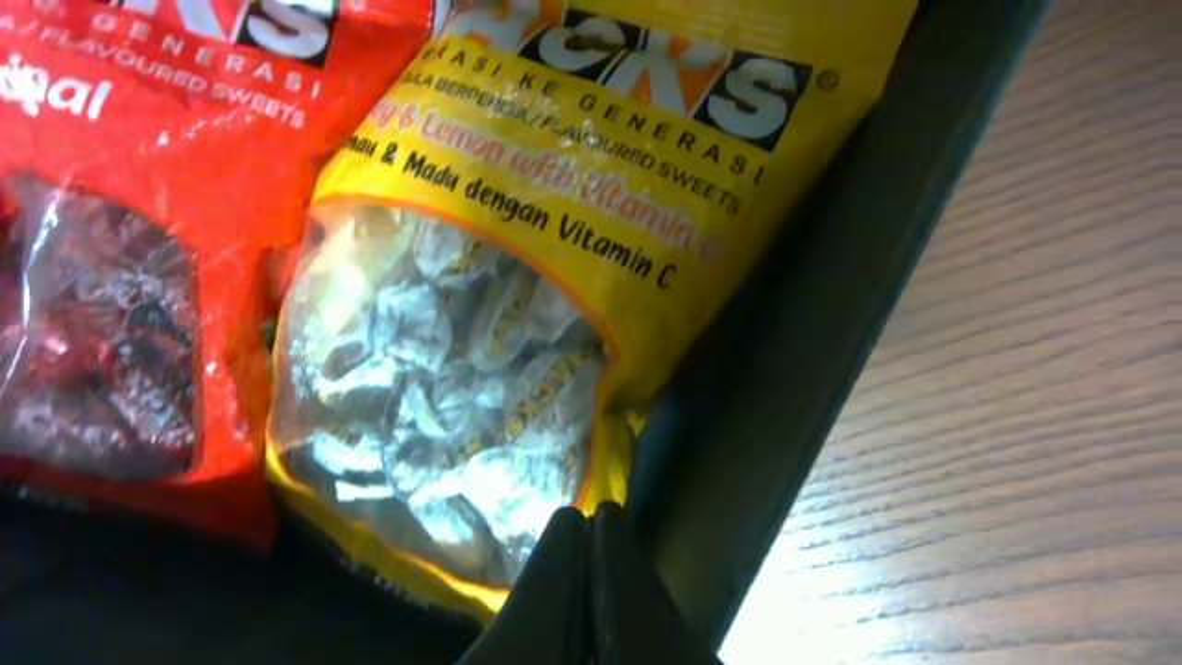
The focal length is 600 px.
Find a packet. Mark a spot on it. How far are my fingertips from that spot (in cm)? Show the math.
Where the fingertips would meet: pixel (584, 550), depth ≈ 9.5 cm
Packet: pixel (560, 185), depth ≈ 10.4 cm
Ahead = object depth - fingertip depth = 10.4 - 9.5 = 0.9 cm
Right of the fingertips ≈ -0.4 cm
Down from the fingertips ≈ -6.0 cm
Distance = √(ahead² + right² + down²) = √(0.9² + (-0.4)² + (-6.0)²) = 6.1 cm
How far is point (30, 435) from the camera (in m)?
0.118
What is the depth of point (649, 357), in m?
0.104
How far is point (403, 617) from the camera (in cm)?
13.0
